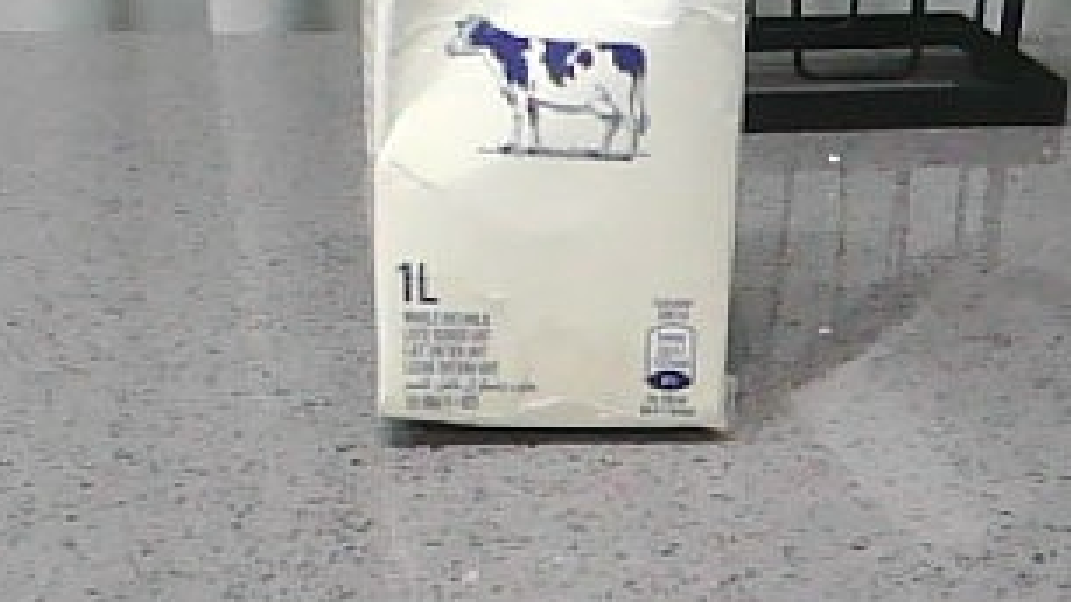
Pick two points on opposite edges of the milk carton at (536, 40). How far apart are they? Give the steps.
True span ≈ 7.2 cm
Endpoints: (364, 35), (738, 47)
Span in pixels = √((738 − 364)² + (47 − 35)²) = 374 px
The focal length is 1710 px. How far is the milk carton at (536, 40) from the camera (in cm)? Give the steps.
Depth = focal length × true span / span in pixels = 1710 × 7.2 / 374 = 32.9 cm
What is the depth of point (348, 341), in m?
0.418
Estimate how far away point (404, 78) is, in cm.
33.2
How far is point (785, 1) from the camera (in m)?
0.745
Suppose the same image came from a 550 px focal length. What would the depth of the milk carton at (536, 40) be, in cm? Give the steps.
Depth = focal length × true span / span in pixels = 550 × 7.2 / 374 = 10.6 cm
